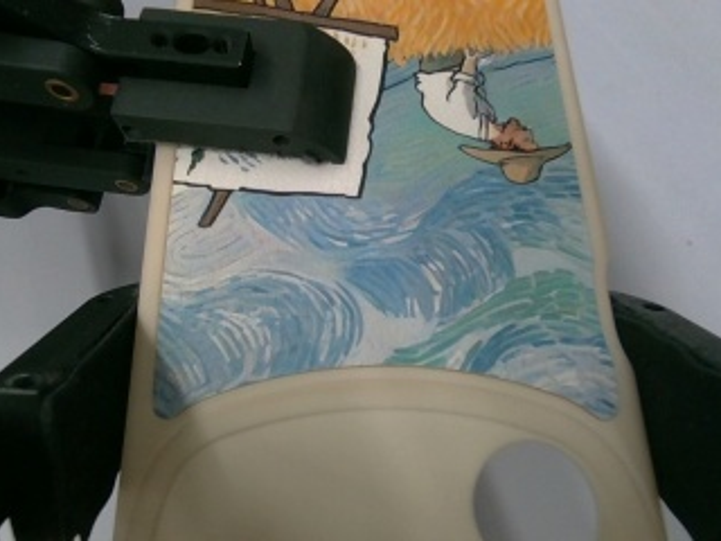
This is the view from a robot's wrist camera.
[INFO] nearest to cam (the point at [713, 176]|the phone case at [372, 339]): The phone case at [372, 339]
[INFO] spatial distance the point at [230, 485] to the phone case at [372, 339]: 3 centimeters
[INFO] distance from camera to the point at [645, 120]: 18 centimeters
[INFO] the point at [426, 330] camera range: 7 centimeters
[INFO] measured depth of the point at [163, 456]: 6 centimeters
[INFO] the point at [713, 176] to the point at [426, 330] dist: 16 centimeters
